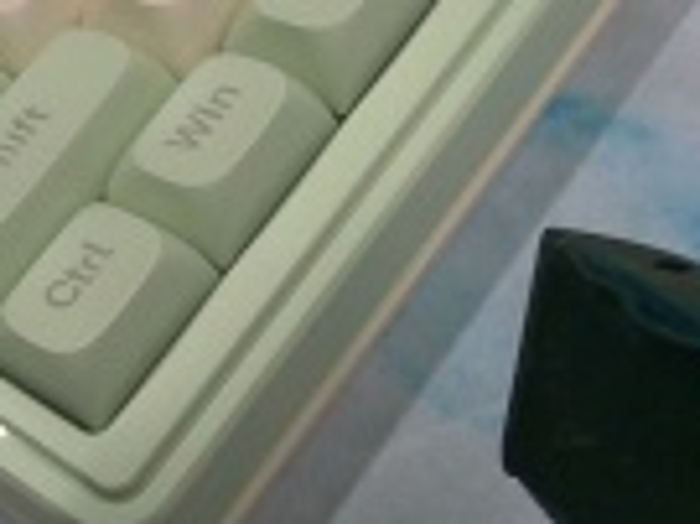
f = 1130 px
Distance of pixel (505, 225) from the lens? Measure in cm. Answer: approx. 15.2 centimetres
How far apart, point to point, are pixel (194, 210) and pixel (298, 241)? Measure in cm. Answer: approx. 1.2 centimetres
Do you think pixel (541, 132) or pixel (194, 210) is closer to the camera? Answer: pixel (194, 210)
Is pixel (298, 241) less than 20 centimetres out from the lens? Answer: yes
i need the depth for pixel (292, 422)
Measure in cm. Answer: approx. 13.4 centimetres
